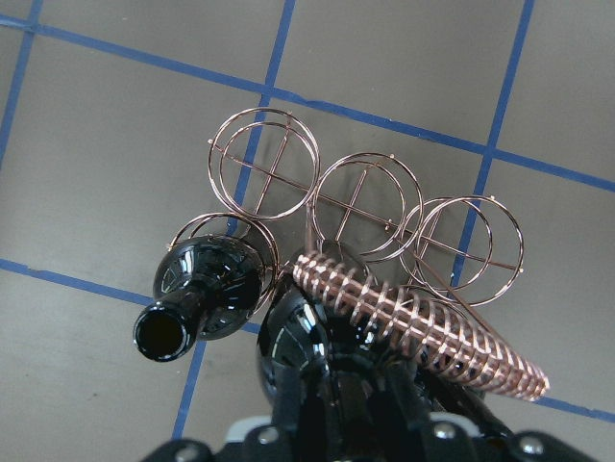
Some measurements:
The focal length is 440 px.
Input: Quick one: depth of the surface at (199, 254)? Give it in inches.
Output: Roughly 11.3 inches.
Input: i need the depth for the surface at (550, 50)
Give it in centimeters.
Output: Roughly 44.9 centimeters.
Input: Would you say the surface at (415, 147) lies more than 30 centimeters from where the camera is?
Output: Yes.
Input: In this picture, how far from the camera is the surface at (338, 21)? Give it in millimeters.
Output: Roughly 443 millimeters.
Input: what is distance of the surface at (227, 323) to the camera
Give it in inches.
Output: Roughly 11.3 inches.
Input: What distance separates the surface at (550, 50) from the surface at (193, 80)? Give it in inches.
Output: Roughly 14.2 inches.
